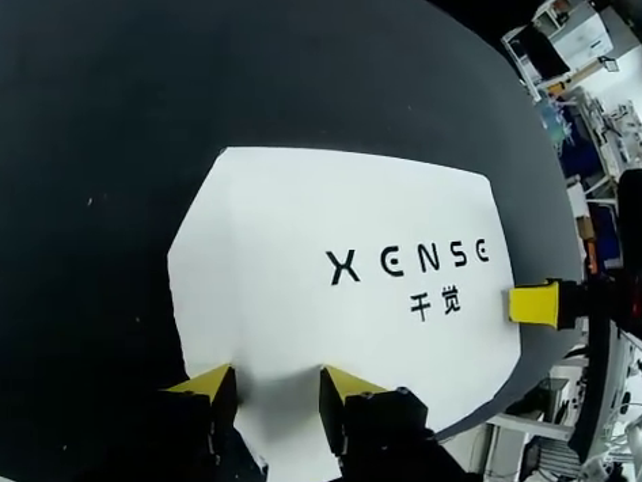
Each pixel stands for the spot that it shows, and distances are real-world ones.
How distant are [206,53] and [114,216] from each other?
143mm

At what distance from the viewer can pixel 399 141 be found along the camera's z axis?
0.22 metres

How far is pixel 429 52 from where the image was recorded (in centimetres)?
30.7

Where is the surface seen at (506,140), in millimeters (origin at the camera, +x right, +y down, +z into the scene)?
(269, -146, 328)

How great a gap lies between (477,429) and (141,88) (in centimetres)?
183.2

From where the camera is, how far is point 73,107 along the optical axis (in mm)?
125

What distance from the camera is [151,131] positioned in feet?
0.47

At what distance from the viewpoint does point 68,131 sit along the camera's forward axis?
121 millimetres

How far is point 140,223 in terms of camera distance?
13.1cm

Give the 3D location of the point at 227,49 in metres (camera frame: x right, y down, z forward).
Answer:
(-0.067, -0.154, 0.181)

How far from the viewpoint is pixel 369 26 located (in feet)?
0.88

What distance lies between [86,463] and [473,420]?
29.6cm

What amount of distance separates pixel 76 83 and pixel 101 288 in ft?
0.52

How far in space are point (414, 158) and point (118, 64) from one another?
9.64 inches

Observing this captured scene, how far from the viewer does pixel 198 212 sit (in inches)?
5.62

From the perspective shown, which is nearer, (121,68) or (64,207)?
(64,207)

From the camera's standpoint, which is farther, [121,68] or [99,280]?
[121,68]

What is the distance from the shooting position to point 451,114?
27.2 cm

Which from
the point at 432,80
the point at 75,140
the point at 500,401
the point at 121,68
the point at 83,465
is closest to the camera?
the point at 83,465

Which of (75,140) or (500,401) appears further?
(500,401)

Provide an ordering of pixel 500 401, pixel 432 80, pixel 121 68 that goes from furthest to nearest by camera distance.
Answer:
pixel 432 80, pixel 500 401, pixel 121 68

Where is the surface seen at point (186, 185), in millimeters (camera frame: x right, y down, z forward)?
(-74, -33, 146)

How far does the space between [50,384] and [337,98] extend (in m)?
0.27
